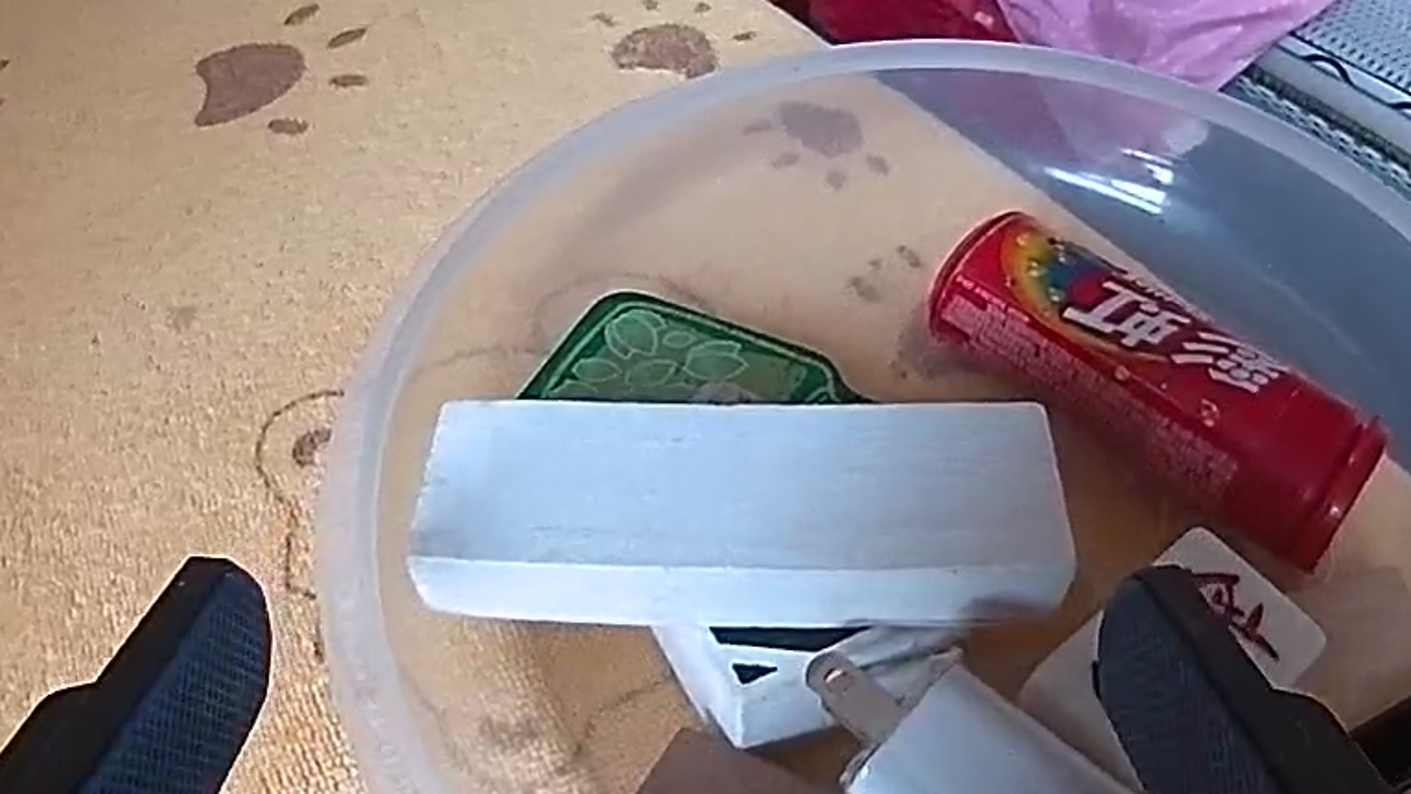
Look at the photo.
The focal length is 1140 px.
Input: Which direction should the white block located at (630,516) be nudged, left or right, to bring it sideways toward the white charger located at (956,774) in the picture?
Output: right
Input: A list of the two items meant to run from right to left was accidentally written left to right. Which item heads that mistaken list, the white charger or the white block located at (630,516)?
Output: the white block
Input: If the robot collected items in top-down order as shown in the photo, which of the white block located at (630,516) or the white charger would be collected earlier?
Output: the white block
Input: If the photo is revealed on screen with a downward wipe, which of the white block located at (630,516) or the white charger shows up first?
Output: the white block
